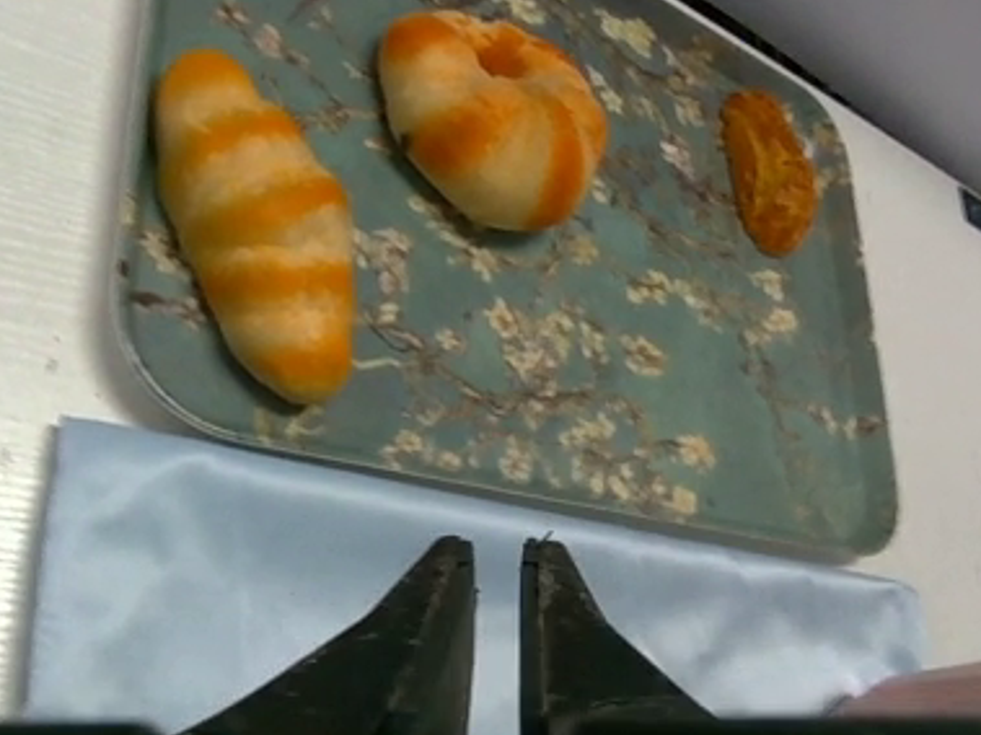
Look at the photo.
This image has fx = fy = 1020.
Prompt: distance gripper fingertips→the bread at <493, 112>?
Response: The separation between the fingertips and the bread at <493, 112> measures 0.305 m.

